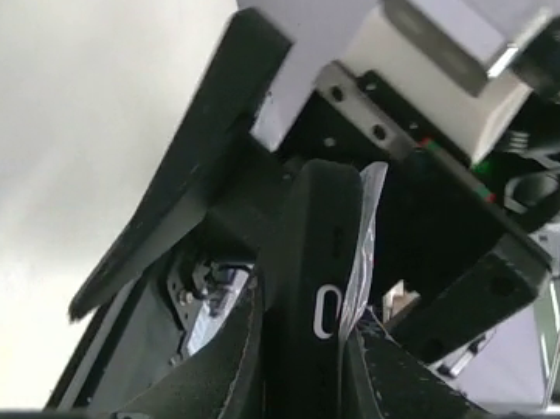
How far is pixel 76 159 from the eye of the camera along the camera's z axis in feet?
1.323

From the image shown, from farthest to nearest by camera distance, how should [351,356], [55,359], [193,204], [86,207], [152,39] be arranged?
[152,39] > [86,207] > [55,359] > [193,204] > [351,356]

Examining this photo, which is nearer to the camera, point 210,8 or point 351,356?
point 351,356

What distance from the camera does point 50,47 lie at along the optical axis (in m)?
0.375

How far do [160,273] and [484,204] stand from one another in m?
0.357

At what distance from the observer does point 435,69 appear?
0.195 meters

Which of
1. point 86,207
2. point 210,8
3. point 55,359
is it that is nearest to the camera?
point 55,359

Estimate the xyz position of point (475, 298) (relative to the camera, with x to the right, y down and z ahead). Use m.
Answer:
(0.066, 0.030, 0.200)

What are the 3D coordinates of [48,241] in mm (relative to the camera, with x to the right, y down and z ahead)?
(-140, 19, 376)

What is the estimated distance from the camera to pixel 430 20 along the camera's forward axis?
0.547 feet

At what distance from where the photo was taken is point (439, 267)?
217mm

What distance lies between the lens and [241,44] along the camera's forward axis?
20.8cm

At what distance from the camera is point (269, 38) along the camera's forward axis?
0.207 m

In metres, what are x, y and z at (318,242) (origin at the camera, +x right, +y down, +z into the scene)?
(0.008, 0.007, 0.126)

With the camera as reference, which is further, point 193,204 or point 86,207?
point 86,207

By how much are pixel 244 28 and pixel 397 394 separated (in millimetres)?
156

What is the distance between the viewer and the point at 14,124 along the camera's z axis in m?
0.344

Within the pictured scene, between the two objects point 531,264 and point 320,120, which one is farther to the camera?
point 320,120

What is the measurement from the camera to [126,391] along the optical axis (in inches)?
18.09

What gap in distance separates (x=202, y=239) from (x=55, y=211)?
0.657 feet

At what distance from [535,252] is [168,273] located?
367mm

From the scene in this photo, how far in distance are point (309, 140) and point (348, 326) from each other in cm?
12.0

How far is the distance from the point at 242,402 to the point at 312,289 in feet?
0.140
